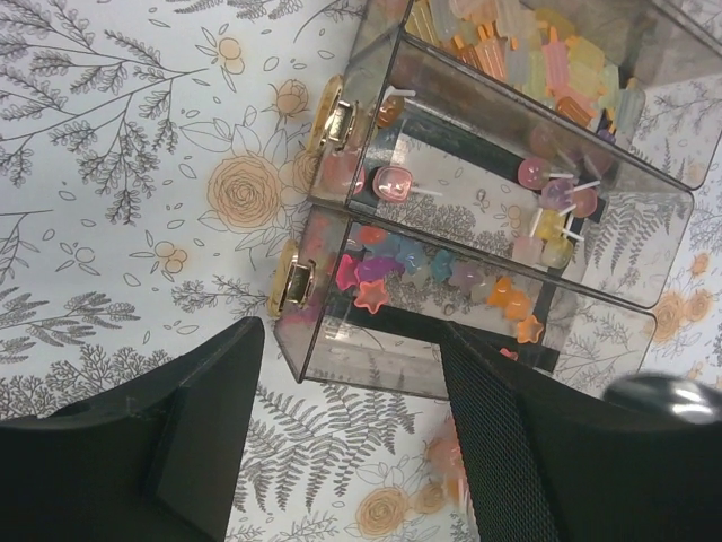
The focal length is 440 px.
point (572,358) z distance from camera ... 0.348 m.
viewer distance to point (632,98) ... 0.317 m.
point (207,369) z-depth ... 0.098 m.
